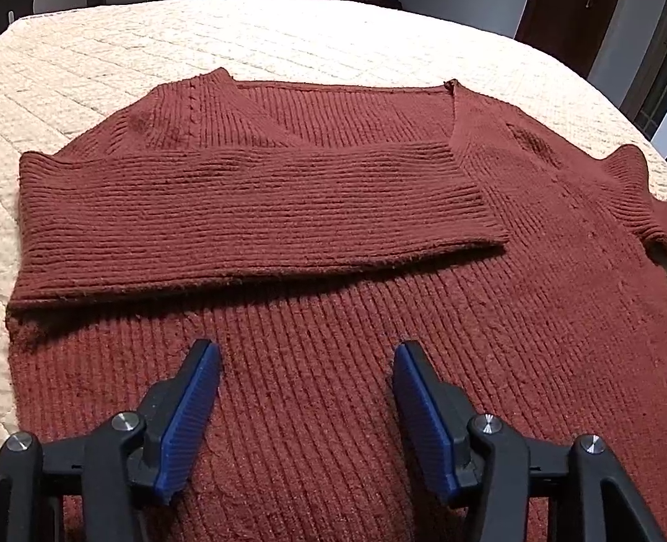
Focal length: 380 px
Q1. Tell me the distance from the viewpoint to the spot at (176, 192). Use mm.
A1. roughly 157 millimeters

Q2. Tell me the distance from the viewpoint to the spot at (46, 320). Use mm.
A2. roughly 105 millimeters

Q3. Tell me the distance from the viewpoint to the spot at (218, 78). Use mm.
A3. roughly 219 millimeters

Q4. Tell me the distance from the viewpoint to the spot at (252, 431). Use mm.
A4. roughly 103 millimeters

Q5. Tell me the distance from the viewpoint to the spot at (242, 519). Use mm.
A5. roughly 85 millimeters

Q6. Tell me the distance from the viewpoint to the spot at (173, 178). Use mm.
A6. roughly 161 millimeters

